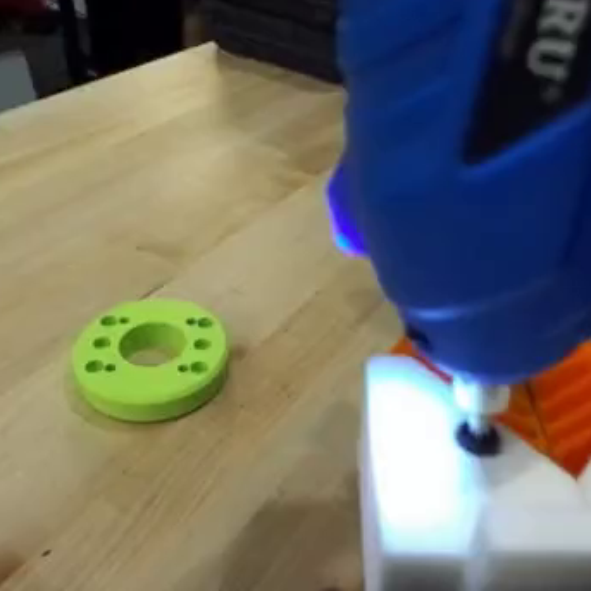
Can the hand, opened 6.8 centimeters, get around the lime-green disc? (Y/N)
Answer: N
